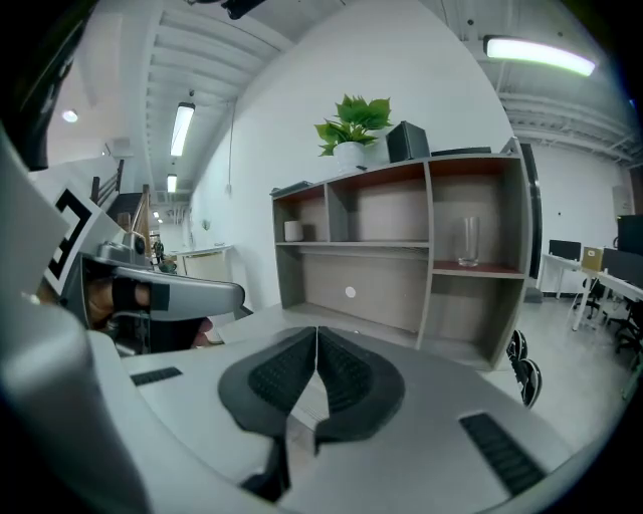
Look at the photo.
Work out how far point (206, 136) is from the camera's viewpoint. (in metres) 1.882 metres
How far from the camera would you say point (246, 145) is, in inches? 43.2 inches
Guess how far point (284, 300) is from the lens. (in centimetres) 75.3 centimetres
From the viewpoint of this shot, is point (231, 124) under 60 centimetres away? nope
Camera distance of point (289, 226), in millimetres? 659 millimetres
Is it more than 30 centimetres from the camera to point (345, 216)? yep
